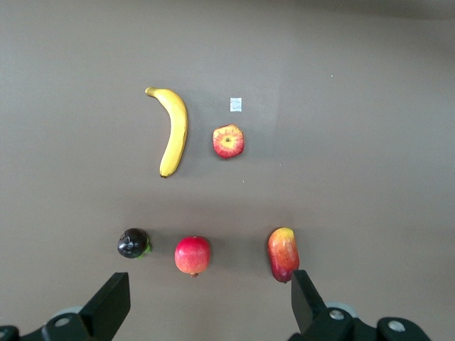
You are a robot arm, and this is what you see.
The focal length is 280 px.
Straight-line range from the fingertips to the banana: 43.9cm.
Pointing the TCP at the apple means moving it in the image up.
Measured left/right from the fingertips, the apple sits 0.9cm to the right.
